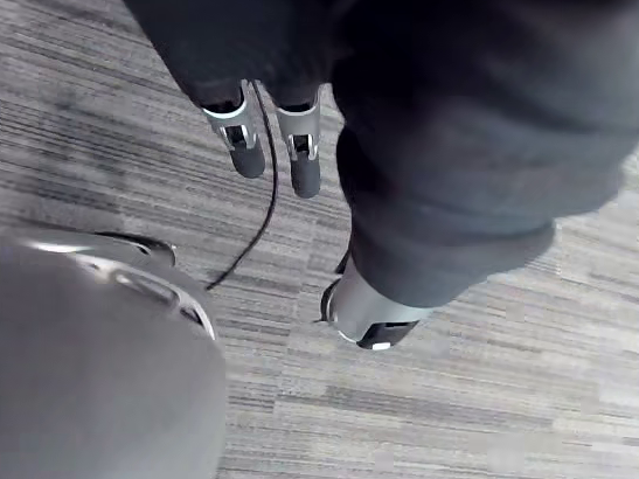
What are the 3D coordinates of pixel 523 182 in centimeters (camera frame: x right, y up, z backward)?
(3.7, 1.0, -6.1)

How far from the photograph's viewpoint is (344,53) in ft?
0.210

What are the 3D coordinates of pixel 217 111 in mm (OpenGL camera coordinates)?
(-38, 48, -136)

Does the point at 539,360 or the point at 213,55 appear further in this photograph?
the point at 539,360

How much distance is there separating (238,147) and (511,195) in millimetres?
130

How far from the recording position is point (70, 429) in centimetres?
11.2

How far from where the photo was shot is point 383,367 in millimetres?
553

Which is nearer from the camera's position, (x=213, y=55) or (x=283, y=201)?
(x=213, y=55)

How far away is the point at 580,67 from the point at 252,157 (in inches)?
6.08

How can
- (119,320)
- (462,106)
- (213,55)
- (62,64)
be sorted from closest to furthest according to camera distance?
(462,106) < (213,55) < (119,320) < (62,64)

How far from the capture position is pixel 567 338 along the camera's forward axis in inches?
24.79

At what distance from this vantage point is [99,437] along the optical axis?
117 millimetres

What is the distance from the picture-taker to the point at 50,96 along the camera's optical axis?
1.495ft

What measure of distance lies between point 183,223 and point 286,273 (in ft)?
0.502

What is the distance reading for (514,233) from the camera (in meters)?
0.070

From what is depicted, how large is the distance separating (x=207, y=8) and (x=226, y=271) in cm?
45.5

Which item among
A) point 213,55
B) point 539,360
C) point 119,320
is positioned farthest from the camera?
point 539,360

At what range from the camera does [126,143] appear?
18.54 inches

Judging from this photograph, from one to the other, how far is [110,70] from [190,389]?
46.0cm

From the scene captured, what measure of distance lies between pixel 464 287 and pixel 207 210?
0.441m

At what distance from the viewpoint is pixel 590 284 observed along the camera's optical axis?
2.093ft

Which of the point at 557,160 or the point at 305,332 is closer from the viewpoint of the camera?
the point at 557,160

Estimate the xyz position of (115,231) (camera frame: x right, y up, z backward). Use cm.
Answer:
(-25.8, 0.9, -47.2)
